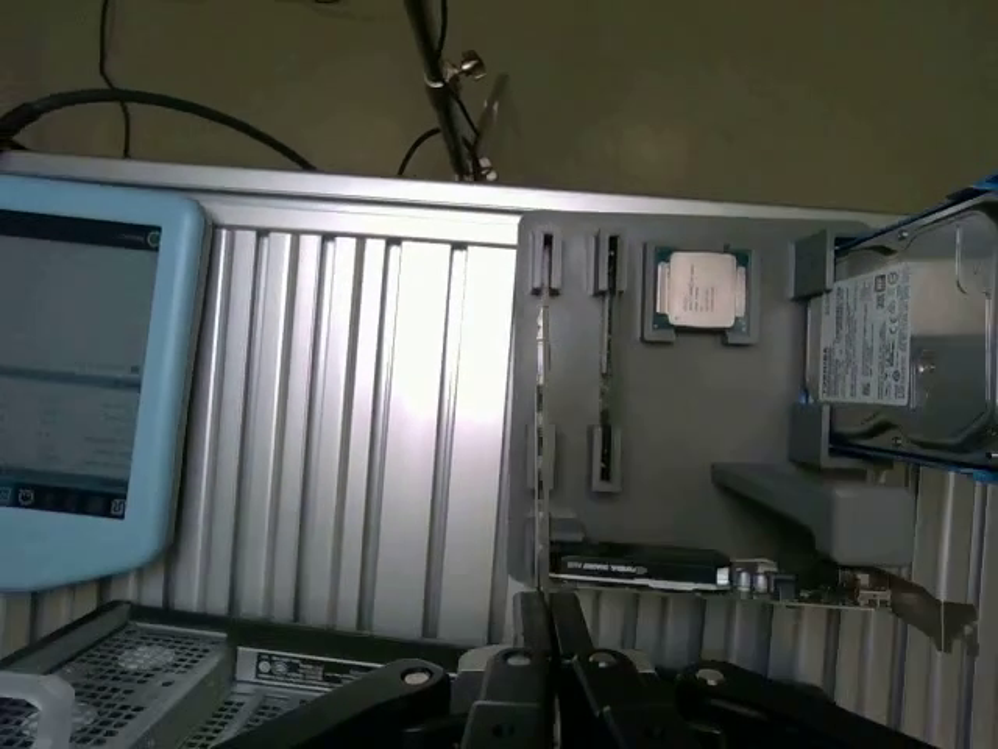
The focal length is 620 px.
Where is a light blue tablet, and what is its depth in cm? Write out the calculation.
Pixel: (80, 359)
Edges: (103, 186), (103, 575)
Size in the image = 575 - 186 = 389 px
Real size ≈ 21.5 cm
Depth = focal length × real size / size in the image = 620 × 21.5 / 389 = 34.3 cm
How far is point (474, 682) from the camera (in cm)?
10.5
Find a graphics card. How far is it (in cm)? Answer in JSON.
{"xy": [640, 565], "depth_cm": 28.5}
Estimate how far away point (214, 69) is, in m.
1.227
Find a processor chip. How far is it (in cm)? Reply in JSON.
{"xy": [704, 287], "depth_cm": 34.5}
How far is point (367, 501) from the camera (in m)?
0.367
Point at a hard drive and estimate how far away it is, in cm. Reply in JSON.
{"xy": [905, 334], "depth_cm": 26.4}
